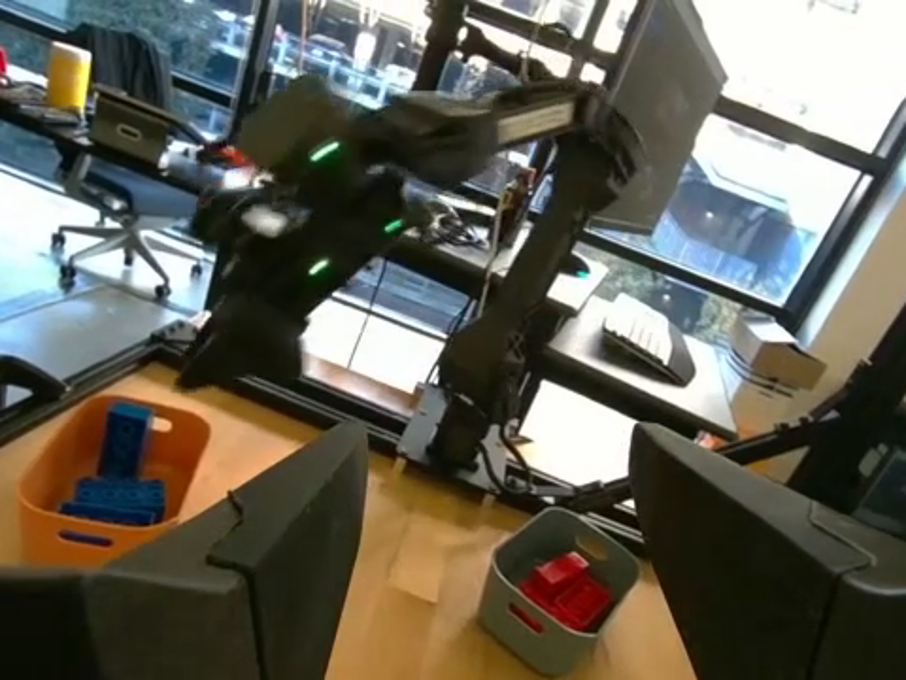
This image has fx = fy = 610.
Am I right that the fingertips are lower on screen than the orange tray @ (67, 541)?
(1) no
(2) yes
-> (1) no
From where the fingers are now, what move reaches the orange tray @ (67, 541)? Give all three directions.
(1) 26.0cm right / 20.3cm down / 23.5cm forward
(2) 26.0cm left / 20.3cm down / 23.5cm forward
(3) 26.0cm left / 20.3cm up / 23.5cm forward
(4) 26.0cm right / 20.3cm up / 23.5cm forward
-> (2) 26.0cm left / 20.3cm down / 23.5cm forward
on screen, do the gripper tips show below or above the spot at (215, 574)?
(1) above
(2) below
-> (1) above
